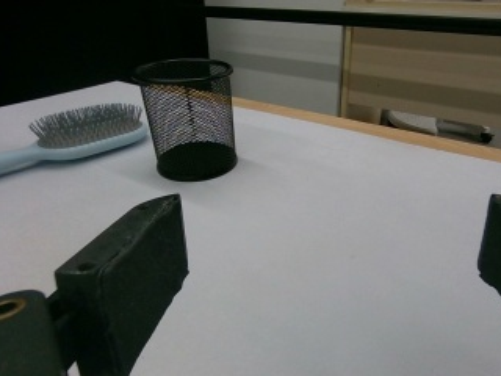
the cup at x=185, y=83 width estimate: 7.4 centimeters
